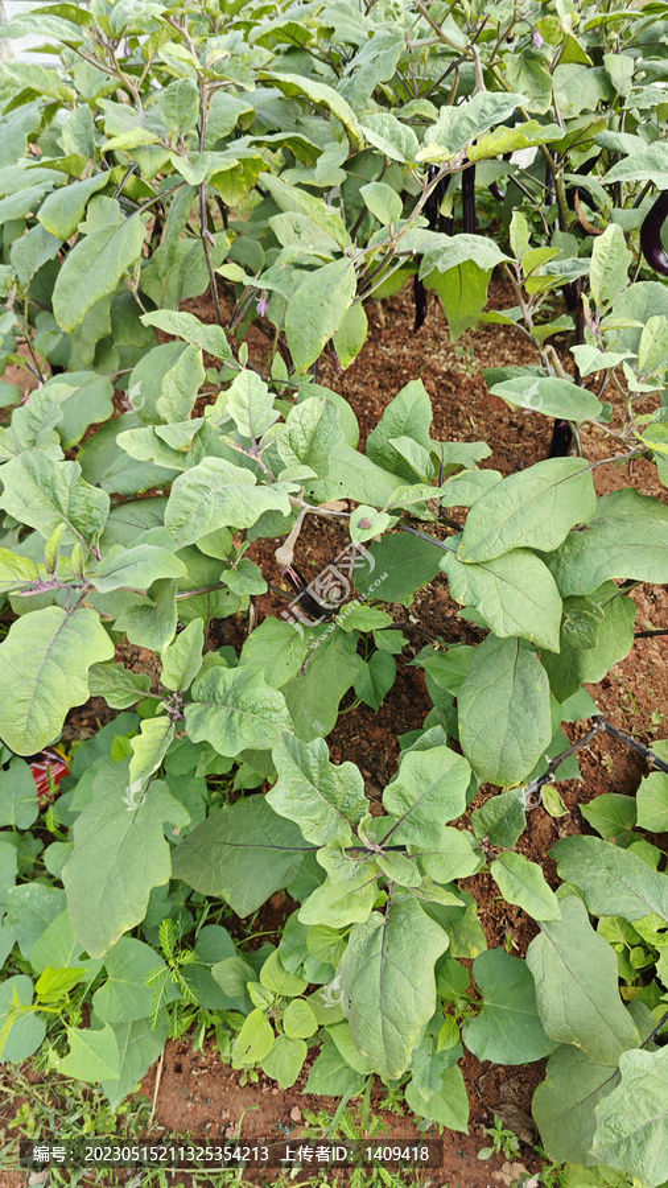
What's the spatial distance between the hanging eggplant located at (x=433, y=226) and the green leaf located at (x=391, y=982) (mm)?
1041 millimetres.
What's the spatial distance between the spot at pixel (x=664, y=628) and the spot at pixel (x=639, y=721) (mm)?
127 millimetres.
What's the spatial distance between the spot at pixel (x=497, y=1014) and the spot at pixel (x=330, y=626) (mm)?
418 millimetres.
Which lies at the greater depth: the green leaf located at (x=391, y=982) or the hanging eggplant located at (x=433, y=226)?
The hanging eggplant.
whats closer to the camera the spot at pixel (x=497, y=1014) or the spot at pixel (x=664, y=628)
The spot at pixel (x=497, y=1014).
